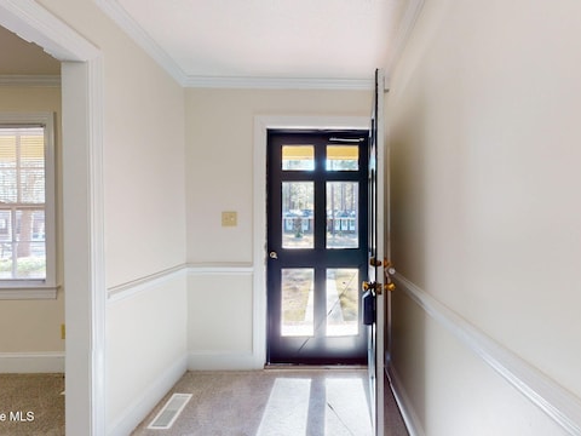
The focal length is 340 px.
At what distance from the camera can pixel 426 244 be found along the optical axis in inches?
64.6

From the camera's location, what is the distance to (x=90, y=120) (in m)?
1.82

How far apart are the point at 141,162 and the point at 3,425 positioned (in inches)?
69.8

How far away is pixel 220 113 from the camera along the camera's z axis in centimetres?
293

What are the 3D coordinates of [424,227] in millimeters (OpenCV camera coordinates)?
(682, 46, 1682)

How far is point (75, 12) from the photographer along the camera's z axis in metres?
1.75

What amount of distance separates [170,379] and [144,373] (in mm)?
375

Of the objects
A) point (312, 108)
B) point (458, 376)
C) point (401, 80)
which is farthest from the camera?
point (312, 108)

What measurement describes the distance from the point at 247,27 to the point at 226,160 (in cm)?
109

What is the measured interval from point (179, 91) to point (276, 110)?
0.78 meters

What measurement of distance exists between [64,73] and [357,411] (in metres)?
2.54

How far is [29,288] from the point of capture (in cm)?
301

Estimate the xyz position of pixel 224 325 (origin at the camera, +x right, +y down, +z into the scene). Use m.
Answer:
(-0.53, 0.89, 2.93)

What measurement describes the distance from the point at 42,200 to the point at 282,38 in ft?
7.68

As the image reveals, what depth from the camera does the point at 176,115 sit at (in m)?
2.82

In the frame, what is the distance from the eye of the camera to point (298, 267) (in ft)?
9.86

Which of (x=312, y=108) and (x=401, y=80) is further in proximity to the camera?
(x=312, y=108)

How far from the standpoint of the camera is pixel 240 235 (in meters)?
2.93

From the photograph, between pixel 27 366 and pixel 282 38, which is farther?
pixel 27 366

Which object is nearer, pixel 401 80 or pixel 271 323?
pixel 401 80

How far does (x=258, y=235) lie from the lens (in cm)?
289

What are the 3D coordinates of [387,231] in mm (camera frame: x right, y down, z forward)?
(797, 113, 2721)

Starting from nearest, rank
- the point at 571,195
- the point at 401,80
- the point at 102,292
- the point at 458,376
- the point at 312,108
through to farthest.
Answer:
the point at 571,195 → the point at 458,376 → the point at 102,292 → the point at 401,80 → the point at 312,108
